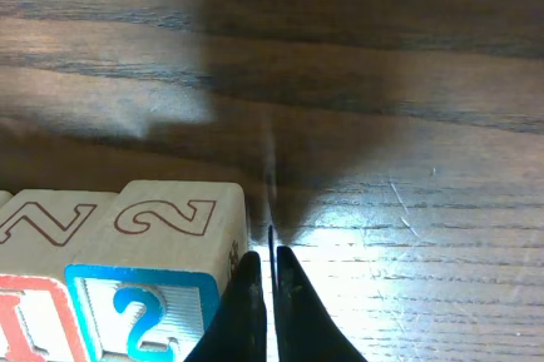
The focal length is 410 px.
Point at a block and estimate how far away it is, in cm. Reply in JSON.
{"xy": [148, 276], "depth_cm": 7.4}
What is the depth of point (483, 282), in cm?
10.0
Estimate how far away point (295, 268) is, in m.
0.08
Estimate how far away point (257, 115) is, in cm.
8.9
